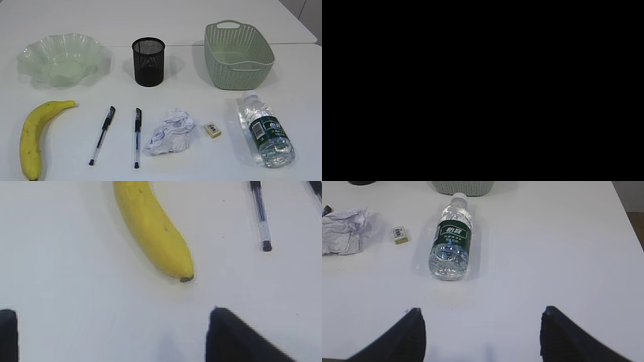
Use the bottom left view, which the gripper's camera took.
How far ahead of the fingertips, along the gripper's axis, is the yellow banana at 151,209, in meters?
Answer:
0.266 m.
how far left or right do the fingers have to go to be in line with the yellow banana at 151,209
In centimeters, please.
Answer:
4.2 cm to the right.
